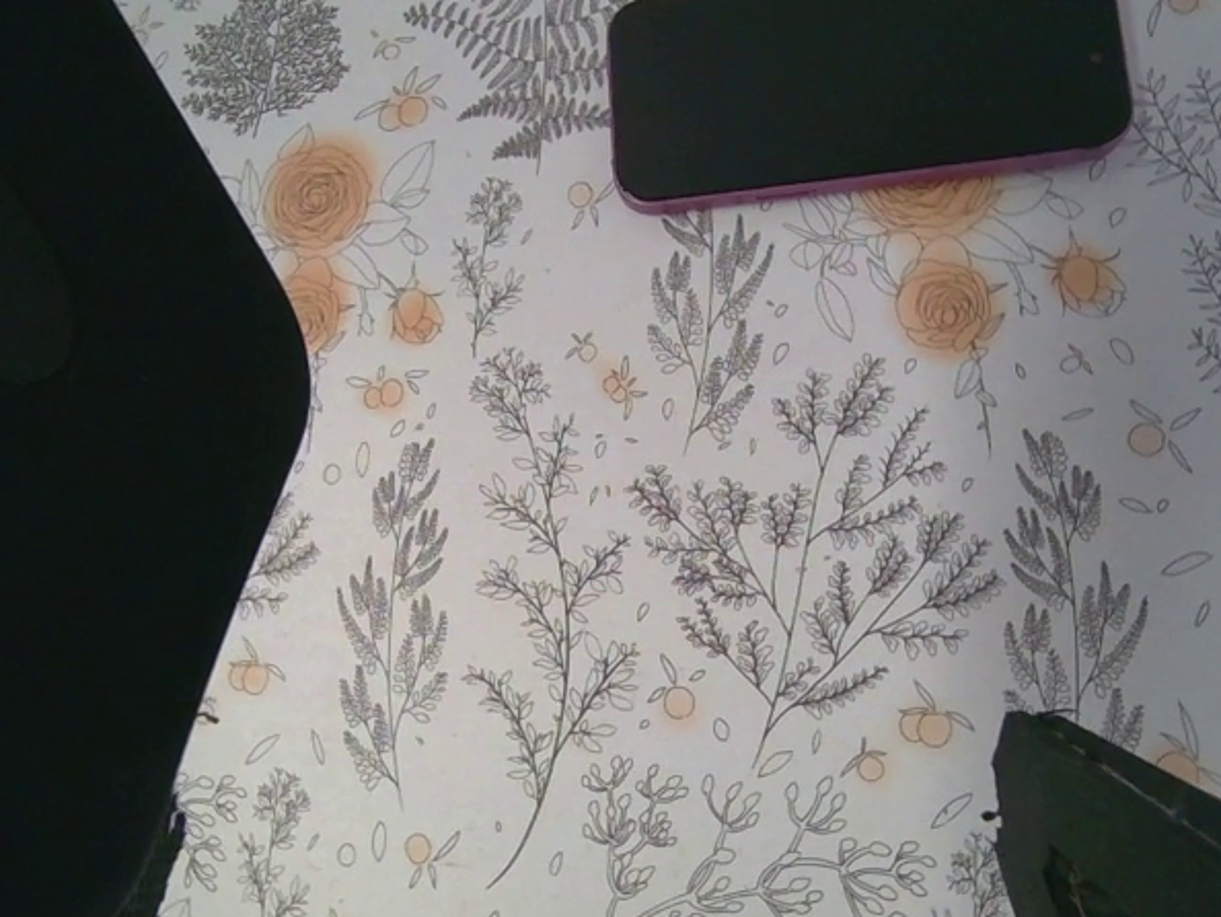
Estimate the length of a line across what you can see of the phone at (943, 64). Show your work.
Real size ~ 14.8 cm
Edge pixels: (611, 104), (1125, 43)
Apparent size = sqrt((1125 - 611)**2 + (104 - 43)**2) = 518 px
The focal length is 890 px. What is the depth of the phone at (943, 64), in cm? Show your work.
Depth = focal length * real size / apparent size = 890 * 14.8 / 518 = 25.4 cm
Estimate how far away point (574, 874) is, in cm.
25.3
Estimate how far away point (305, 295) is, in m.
0.29
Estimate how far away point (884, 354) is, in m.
0.26
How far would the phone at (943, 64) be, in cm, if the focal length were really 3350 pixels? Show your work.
Depth = focal length * real size / apparent size = 3350 * 14.8 / 518 = 95.7 cm
